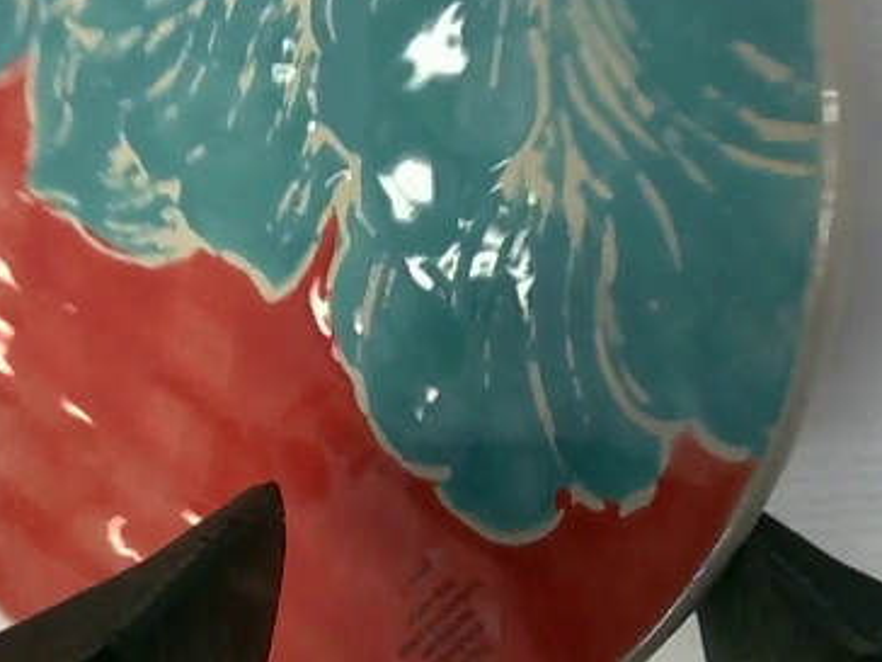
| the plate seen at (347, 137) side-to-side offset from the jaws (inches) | left 0.8 |
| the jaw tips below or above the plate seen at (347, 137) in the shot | below |
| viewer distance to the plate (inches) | 6.2 |
